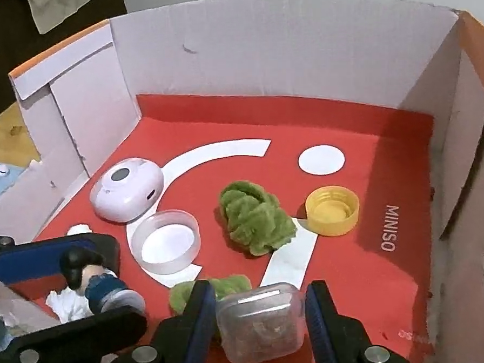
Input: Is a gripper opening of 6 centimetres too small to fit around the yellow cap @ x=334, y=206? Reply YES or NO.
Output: NO
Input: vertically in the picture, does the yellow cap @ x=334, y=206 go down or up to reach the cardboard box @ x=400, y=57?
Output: up
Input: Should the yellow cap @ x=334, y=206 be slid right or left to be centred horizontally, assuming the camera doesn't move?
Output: left
